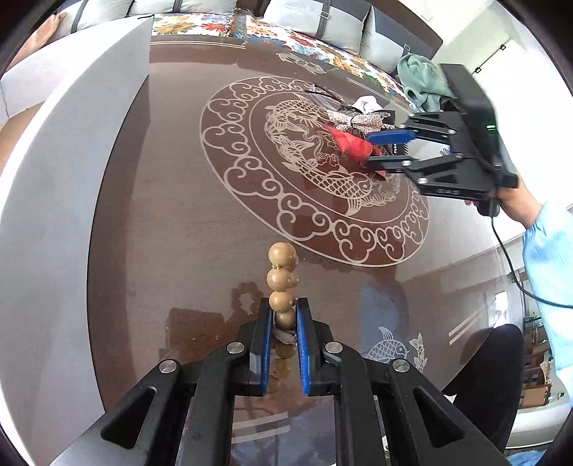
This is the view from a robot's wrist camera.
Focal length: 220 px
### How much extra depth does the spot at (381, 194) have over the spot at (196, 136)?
Relative to the spot at (196, 136), the spot at (381, 194) is further back by 70 mm.

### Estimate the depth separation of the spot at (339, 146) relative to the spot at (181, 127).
The depth gap between the spot at (181, 127) and the farther spot at (339, 146) is 30 mm.

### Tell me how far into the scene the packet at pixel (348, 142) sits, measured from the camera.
In camera coordinates, the packet at pixel (348, 142) has a depth of 213 mm.

